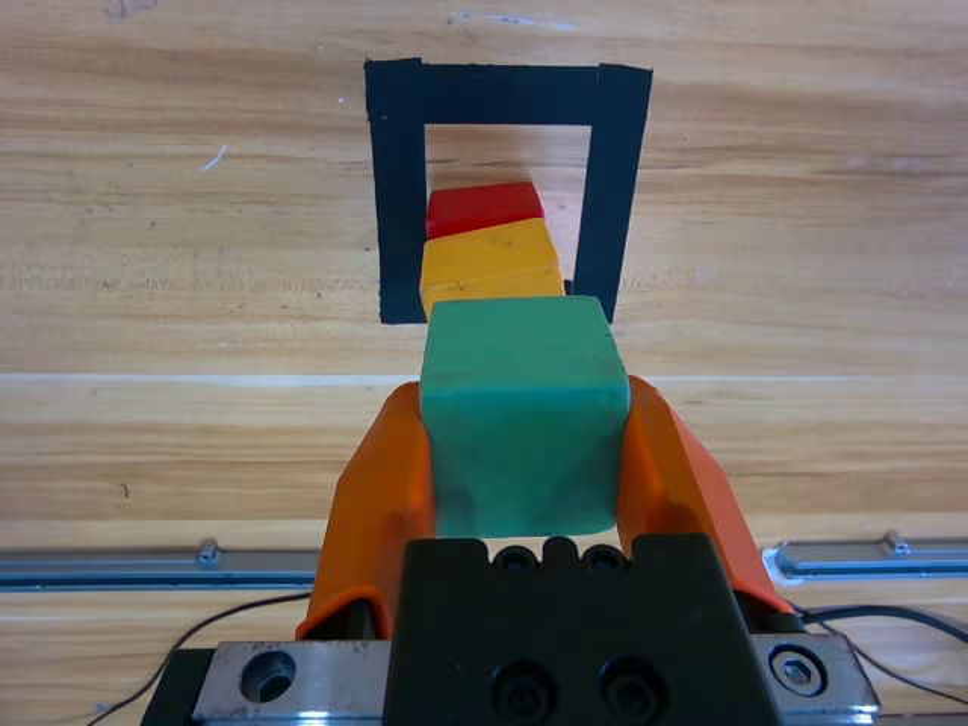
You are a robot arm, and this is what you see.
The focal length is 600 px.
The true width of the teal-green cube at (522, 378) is 4 cm.
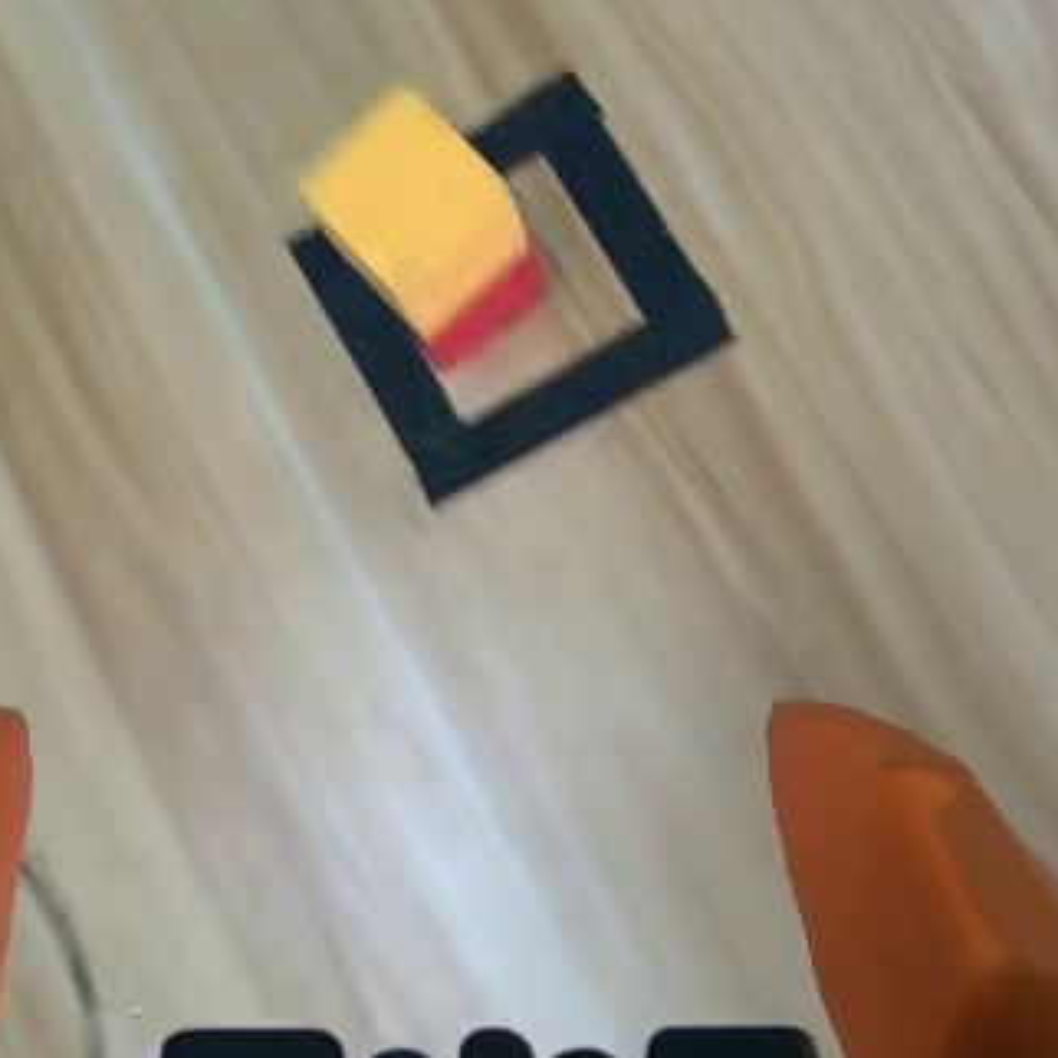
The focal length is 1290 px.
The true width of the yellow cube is 5 cm.
